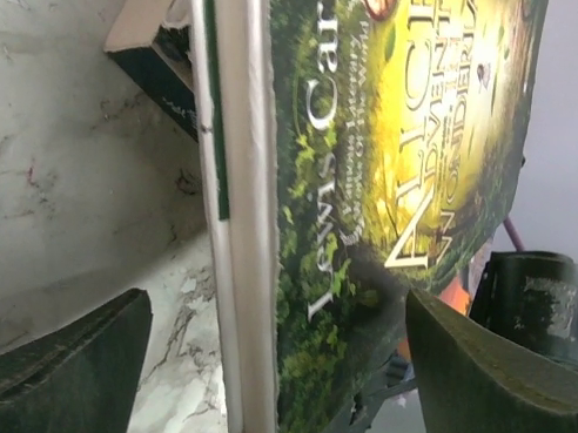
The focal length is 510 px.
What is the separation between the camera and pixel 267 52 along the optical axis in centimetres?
8.0

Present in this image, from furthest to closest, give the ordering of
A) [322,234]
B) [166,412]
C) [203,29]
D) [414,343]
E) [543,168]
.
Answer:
[543,168]
[166,412]
[414,343]
[322,234]
[203,29]

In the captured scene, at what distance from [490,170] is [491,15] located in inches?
2.64

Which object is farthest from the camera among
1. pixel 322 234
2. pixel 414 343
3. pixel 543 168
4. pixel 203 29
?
pixel 543 168

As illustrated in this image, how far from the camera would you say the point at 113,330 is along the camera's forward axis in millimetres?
118

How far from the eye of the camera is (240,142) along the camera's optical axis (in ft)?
0.281

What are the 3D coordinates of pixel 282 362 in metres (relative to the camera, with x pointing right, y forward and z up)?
(-0.001, 0.101, -0.029)

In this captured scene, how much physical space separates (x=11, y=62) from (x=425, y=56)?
109 millimetres

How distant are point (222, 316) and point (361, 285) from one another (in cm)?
4.2

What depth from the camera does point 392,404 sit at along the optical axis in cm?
44.1

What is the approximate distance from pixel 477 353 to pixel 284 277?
39 millimetres

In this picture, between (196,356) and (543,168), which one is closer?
(196,356)

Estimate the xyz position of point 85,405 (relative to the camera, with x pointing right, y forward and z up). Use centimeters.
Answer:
(-4.1, 10.2, -3.8)

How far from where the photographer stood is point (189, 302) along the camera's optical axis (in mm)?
206

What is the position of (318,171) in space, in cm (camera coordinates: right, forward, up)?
(0.6, 9.9, 0.9)

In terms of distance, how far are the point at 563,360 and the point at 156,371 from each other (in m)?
0.260

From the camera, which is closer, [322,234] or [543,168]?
[322,234]

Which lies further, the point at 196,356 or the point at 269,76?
the point at 196,356

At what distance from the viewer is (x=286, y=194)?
0.091 metres

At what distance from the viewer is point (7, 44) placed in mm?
136

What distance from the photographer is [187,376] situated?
0.686 ft

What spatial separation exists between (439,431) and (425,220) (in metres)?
0.067

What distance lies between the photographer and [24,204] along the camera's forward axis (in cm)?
14.4
